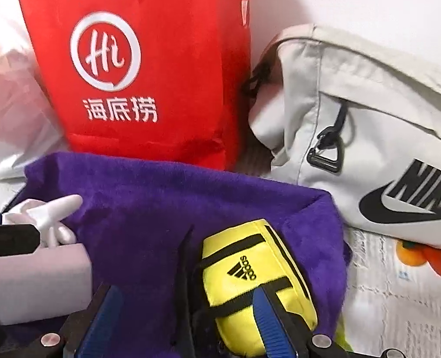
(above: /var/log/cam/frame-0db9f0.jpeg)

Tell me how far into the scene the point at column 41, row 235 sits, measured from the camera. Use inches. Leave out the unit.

8.1

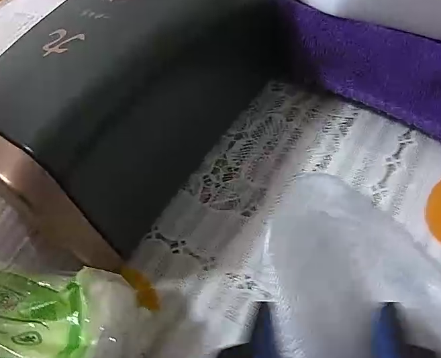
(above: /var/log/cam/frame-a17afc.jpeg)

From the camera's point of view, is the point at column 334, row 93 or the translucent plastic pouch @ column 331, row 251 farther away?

point at column 334, row 93

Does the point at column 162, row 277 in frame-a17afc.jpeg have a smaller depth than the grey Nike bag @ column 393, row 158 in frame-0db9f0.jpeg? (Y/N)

Y.

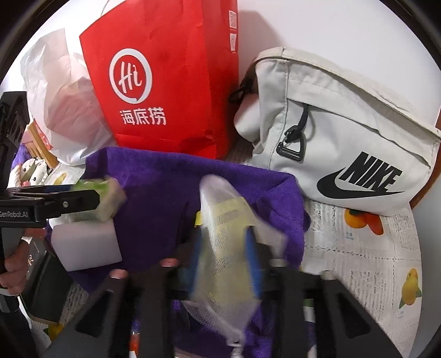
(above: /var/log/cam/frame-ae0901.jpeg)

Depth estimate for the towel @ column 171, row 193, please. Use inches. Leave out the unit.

8.9

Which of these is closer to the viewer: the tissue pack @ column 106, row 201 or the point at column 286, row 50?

point at column 286, row 50

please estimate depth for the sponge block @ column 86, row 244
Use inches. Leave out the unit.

4.7

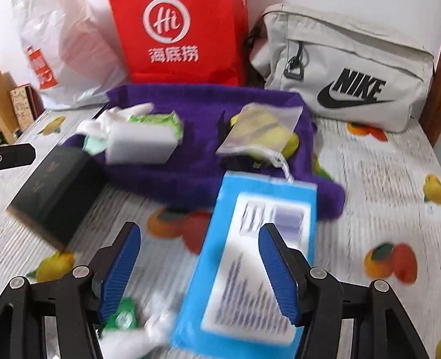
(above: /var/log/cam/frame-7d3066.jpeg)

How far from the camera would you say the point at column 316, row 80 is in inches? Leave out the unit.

12.3

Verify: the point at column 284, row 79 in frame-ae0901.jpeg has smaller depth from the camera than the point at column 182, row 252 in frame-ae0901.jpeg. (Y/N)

N.

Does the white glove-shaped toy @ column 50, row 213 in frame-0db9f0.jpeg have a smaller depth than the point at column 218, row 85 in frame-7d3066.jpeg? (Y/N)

Y.

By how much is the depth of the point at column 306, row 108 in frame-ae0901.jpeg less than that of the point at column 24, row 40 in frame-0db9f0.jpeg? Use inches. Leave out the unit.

6.9

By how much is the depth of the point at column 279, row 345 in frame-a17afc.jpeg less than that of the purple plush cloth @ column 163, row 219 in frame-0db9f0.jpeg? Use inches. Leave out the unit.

5.5

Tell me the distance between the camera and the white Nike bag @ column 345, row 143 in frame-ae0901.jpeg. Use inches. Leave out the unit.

5.5

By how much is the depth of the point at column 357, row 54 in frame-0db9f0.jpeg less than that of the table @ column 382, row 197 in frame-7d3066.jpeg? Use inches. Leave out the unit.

2.7

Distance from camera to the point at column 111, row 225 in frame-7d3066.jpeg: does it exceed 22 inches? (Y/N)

N.

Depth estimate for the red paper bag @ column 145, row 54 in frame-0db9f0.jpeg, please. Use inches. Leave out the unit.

8.4

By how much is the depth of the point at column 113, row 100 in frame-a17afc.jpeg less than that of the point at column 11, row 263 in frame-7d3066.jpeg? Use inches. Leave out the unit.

3.4

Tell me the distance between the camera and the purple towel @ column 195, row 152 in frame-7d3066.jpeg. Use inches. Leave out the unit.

12.4

